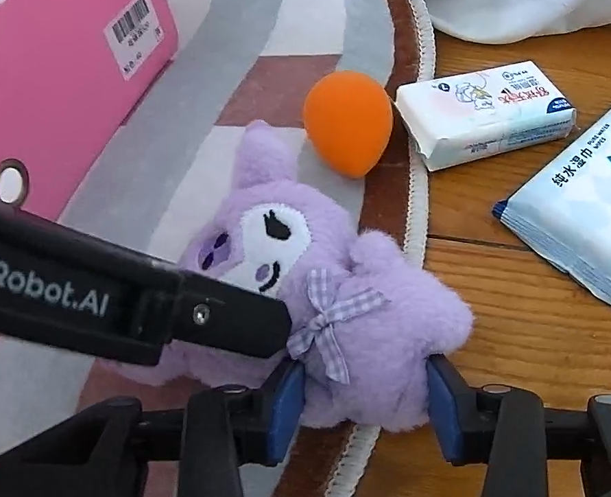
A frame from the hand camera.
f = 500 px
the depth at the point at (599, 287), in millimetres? 172 mm, roughly.
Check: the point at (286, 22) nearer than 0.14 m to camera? No
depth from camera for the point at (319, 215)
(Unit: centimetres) Maybe 16.0 cm.
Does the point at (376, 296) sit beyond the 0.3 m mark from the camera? No
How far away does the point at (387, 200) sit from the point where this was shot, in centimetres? Looks like 21.9 cm.
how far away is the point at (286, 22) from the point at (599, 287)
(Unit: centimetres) Looks like 25.6 cm.
